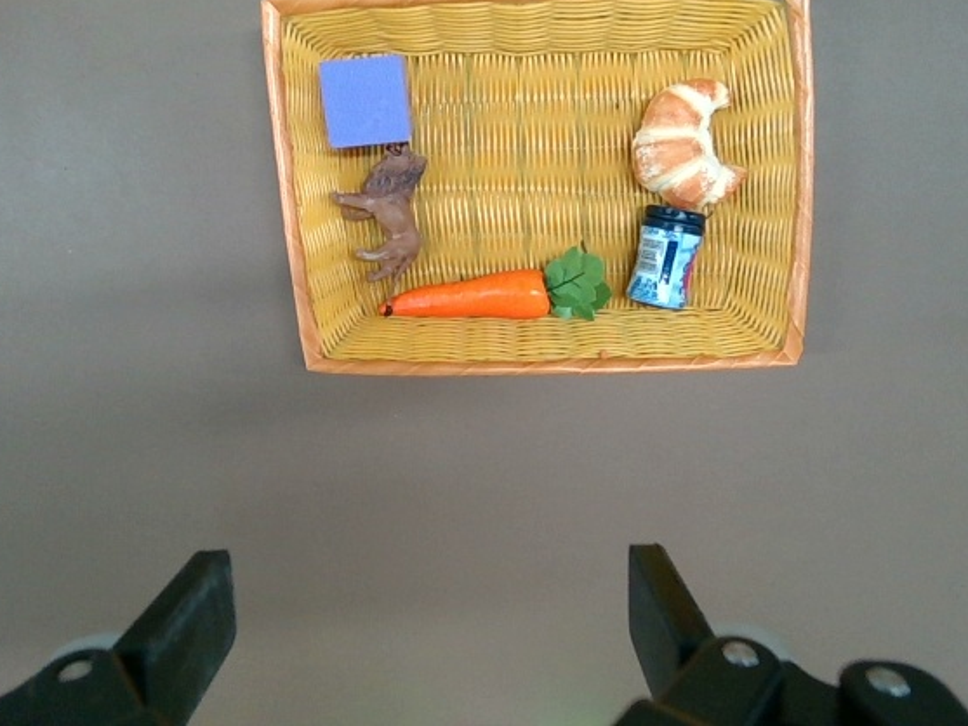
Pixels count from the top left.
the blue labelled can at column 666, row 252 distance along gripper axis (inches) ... 14.5
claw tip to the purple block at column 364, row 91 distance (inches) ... 15.5
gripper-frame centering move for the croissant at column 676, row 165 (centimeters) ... 16.6 right; 13.0 up
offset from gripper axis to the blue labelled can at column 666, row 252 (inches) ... 6.3 right; 2.5 up
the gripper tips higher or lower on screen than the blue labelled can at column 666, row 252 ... lower
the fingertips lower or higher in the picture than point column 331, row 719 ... higher
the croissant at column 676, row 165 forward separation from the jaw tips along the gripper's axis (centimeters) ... 36.4
